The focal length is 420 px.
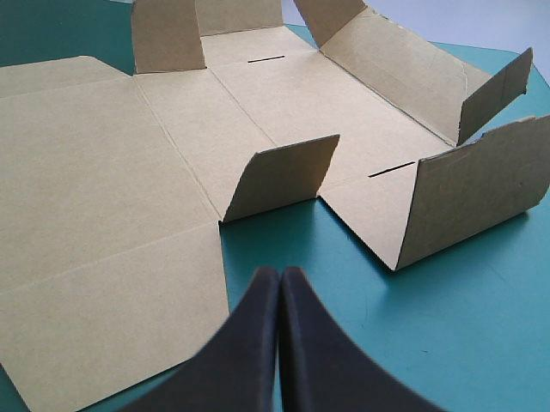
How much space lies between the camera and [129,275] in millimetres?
314

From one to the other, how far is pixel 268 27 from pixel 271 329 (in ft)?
2.201

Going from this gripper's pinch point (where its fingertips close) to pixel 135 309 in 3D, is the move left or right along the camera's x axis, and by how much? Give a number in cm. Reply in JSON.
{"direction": "left", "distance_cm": 9.7}

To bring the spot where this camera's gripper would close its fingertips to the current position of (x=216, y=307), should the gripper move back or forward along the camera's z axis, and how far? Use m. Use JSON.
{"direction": "forward", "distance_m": 0.178}

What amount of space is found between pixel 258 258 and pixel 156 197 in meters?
0.111

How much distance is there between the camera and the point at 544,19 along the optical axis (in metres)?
0.860

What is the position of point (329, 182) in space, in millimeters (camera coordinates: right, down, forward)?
(54, -4, 413)

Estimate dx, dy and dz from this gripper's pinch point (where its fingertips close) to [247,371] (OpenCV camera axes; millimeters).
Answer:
(-6, -2, -52)

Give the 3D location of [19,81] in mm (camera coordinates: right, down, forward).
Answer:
(-298, -123, 502)

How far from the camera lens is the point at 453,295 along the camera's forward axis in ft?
1.071

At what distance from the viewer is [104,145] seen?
42.7 cm

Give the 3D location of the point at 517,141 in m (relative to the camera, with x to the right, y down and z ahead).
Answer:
(0.178, -0.033, 0.313)

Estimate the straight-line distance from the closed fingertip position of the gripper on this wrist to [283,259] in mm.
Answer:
217

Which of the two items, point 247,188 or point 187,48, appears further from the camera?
point 187,48

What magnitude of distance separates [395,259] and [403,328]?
0.200 feet

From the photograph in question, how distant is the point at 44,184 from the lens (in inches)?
14.87

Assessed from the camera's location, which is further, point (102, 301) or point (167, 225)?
point (167, 225)

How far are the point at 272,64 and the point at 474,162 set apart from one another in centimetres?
36.1

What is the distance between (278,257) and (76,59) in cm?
40.2

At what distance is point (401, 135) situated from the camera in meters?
0.487

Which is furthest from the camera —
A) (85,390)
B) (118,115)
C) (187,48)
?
(187,48)

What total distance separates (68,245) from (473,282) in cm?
31.6

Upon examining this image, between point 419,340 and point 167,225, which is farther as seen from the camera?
point 167,225

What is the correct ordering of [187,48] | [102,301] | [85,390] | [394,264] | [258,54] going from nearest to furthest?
[85,390], [102,301], [394,264], [187,48], [258,54]

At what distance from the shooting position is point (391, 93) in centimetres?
54.5

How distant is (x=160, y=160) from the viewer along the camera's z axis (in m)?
0.416

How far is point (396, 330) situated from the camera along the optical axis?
0.983ft
